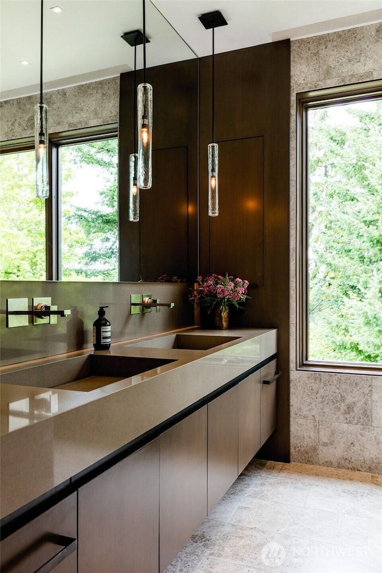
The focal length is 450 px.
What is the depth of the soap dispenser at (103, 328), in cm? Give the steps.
Opposite edges: (102, 306), (102, 350)
Real span: about 19.4 cm
Span in the image = 350 - 306 = 44 px
Distance from the camera = focal length * real span / span in the image = 450 * 19.4 / 44 = 198.4 cm
